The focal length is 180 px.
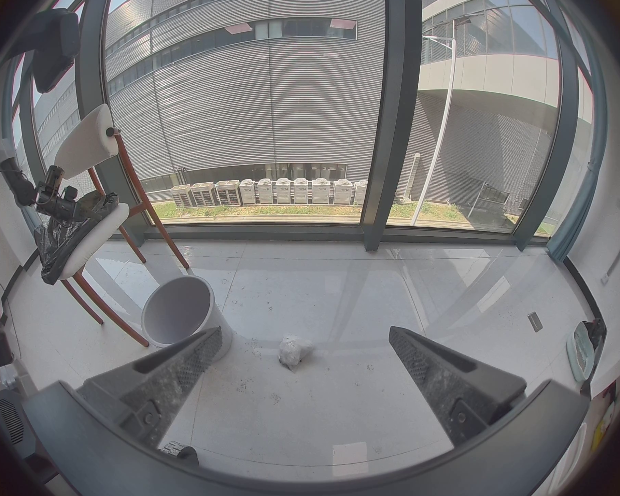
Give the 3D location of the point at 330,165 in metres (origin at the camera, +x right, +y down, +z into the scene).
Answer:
(0.099, -0.390, 0.787)

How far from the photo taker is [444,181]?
80.8 centimetres

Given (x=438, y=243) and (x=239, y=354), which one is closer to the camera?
(x=239, y=354)

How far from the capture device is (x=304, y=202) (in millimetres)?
921

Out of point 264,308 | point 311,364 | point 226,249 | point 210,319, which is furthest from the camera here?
point 226,249

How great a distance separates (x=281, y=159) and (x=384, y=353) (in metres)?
0.904

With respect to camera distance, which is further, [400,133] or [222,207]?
[222,207]

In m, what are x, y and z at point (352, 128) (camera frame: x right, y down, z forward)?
(0.186, -0.518, 0.673)

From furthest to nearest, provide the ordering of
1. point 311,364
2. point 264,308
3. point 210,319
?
point 264,308
point 311,364
point 210,319

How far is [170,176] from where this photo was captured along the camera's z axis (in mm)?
795

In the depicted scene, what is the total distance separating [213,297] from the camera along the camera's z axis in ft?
1.397

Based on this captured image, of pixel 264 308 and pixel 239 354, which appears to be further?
pixel 264 308

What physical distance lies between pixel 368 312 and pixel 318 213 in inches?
22.44

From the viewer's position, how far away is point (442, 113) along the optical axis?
1.901 ft

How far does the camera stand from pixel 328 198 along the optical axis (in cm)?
90.3

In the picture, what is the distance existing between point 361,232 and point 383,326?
508 millimetres

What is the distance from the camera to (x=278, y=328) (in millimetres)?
607

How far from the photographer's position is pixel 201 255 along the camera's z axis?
0.868m

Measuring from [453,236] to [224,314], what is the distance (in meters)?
1.350

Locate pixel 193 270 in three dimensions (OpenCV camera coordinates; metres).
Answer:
(-0.587, 0.115, 0.790)

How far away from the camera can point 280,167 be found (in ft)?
2.616

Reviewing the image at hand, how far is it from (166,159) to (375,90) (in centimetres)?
107.5

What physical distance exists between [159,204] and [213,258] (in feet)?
1.891
